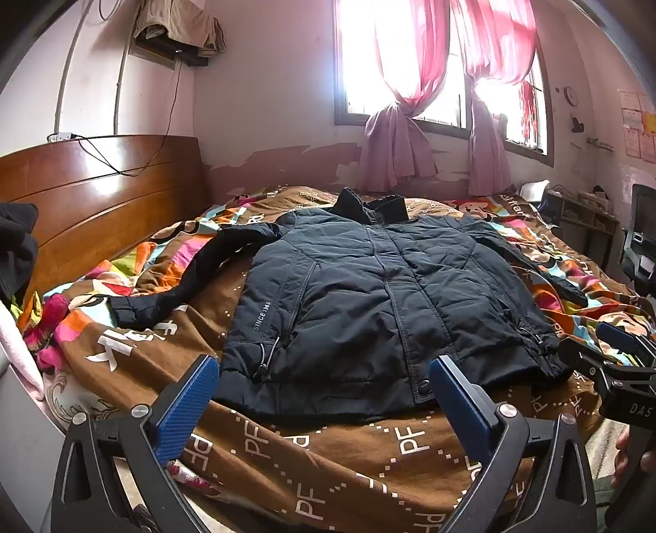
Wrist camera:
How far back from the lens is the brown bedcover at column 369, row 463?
174 mm

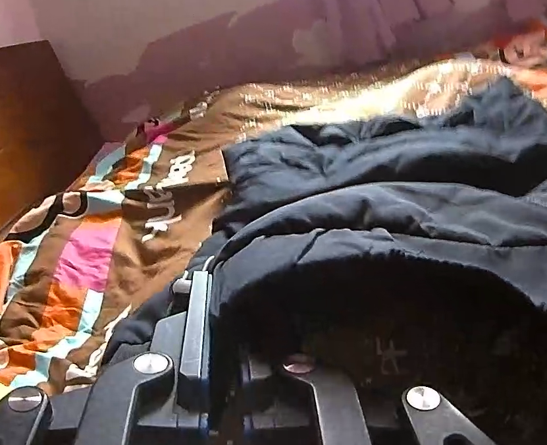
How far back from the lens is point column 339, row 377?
77 mm

